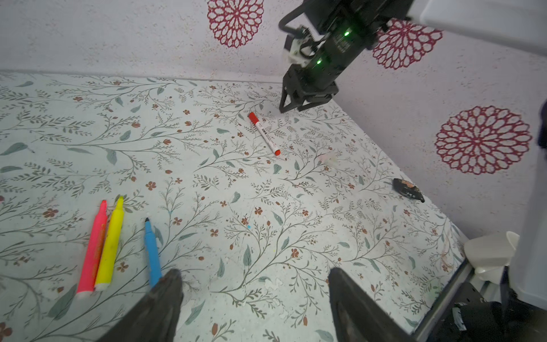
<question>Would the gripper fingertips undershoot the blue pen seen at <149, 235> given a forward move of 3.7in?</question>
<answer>yes</answer>
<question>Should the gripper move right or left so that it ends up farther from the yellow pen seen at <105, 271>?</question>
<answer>right</answer>
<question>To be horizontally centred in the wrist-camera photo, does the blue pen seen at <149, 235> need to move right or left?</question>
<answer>right</answer>
